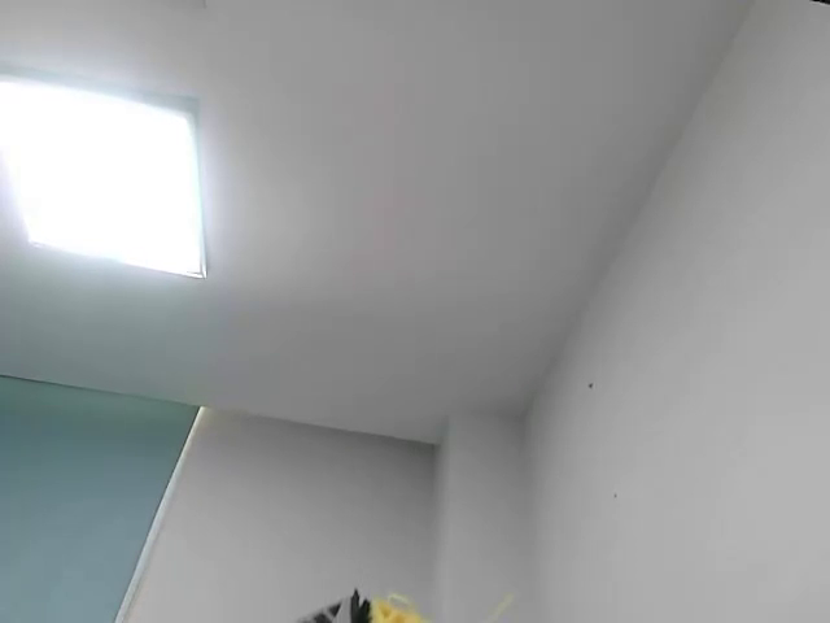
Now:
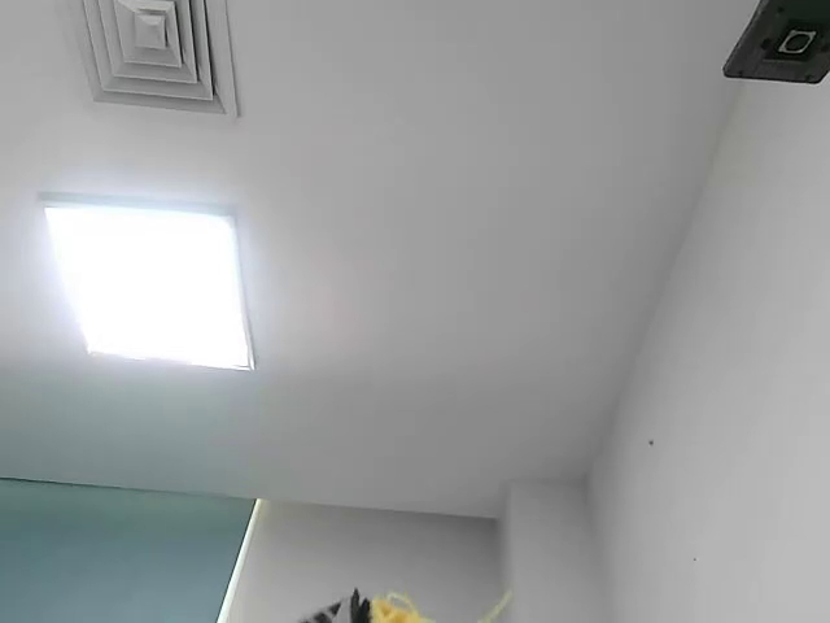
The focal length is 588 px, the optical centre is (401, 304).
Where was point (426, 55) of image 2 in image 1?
out of view
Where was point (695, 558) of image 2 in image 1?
[620, 498]
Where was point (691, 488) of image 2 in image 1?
[625, 434]
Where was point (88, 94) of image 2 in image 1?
out of view
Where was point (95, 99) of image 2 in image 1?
out of view
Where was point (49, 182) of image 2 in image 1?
out of view
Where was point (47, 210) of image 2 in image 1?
out of view
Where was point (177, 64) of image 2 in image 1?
out of view
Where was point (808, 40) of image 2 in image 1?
out of view
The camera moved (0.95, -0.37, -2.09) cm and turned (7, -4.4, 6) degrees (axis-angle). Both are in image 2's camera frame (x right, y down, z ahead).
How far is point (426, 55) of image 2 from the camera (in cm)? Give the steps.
Same point in image 1: out of view, so can't triangulate
Depth: about 83.6 cm
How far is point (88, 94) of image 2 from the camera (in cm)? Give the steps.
Same point in image 1: out of view, so can't triangulate
Depth: about 91.3 cm
